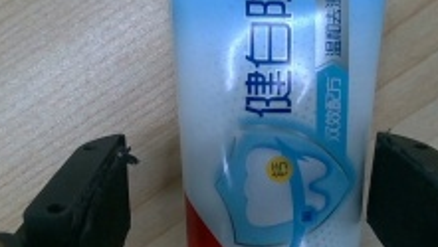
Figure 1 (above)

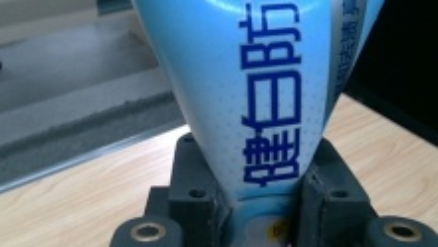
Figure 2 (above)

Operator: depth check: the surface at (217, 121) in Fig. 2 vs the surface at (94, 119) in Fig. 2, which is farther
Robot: surface at (94, 119) in Fig. 2
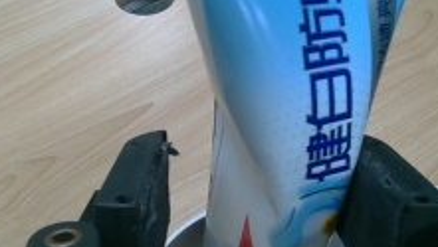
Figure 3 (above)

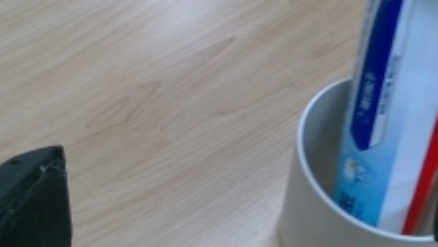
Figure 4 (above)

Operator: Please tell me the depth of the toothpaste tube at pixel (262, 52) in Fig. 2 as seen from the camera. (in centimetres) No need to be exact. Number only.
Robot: 7
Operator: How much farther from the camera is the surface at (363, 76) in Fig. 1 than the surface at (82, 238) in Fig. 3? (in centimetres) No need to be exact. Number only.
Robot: 3
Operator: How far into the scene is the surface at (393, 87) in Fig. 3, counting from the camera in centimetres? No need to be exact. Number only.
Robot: 32
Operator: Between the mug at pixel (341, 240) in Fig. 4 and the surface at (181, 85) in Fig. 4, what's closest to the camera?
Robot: mug at pixel (341, 240) in Fig. 4
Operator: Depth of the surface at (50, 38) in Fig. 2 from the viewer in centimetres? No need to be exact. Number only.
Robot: 217
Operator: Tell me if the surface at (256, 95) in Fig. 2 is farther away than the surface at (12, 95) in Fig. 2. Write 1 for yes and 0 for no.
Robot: 0
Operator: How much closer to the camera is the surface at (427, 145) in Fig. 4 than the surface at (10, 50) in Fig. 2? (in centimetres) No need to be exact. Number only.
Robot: 188
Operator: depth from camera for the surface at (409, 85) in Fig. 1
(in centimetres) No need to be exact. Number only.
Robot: 12
